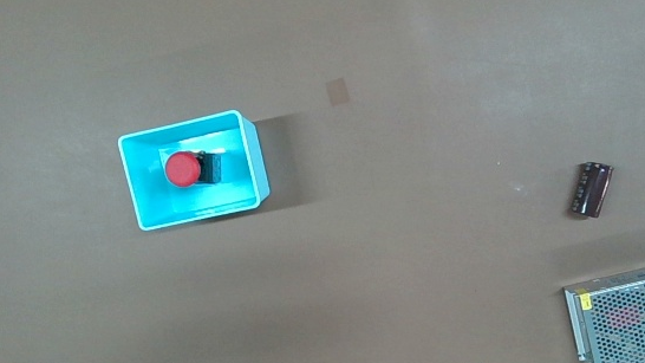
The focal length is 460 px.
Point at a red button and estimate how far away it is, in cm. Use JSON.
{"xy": [182, 168], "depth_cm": 49.4}
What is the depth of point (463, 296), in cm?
56.5
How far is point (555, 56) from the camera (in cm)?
52.7
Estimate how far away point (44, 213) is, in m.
0.59
